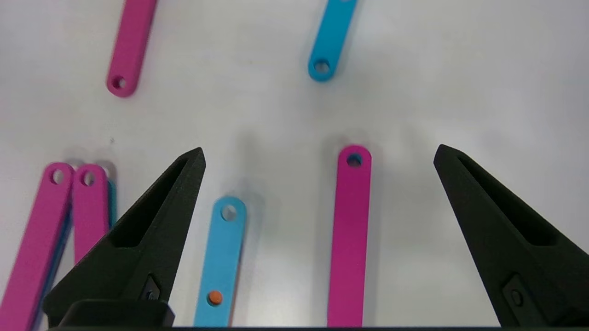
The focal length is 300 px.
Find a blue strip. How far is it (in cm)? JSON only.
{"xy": [221, 262], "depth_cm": 17.3}
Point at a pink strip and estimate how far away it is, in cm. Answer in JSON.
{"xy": [350, 239], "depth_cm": 16.9}
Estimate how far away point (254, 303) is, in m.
0.18
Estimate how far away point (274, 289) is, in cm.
18.1
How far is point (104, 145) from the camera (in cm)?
19.6
